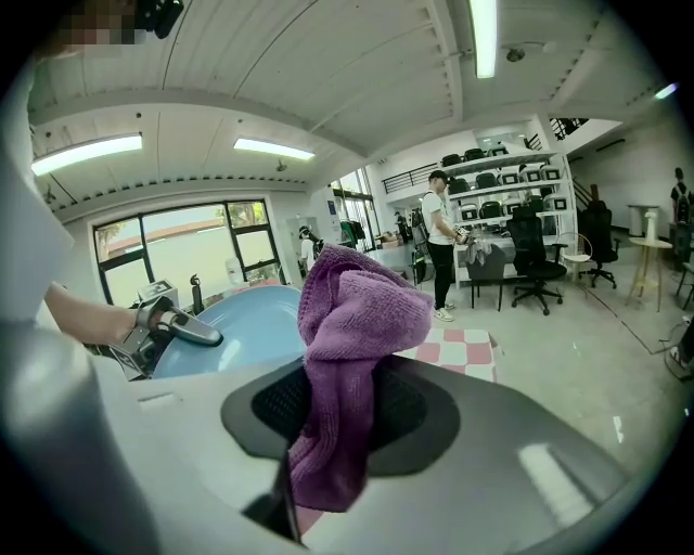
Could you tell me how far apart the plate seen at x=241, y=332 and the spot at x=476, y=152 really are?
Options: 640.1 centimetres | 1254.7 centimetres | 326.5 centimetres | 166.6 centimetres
326.5 centimetres
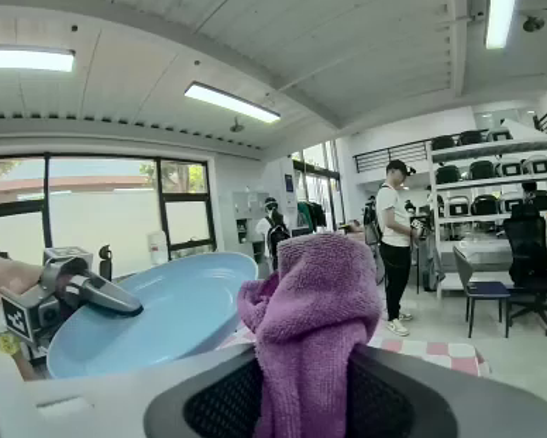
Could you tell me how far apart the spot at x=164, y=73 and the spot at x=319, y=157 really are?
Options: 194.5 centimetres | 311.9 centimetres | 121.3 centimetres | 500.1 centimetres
500.1 centimetres
